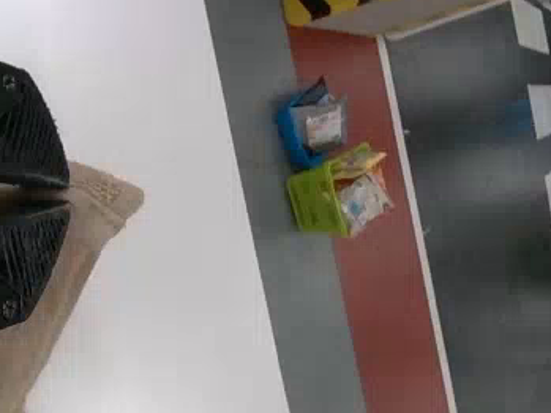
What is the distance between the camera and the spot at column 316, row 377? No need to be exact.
2.1 metres.

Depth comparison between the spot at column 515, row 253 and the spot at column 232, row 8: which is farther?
The spot at column 515, row 253.

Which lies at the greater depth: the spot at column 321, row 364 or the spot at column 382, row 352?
The spot at column 382, row 352.

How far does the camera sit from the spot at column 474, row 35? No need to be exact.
4.6 metres.

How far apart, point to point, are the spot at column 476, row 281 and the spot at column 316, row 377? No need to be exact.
2.0 metres.

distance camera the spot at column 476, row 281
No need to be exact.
3.8 metres.

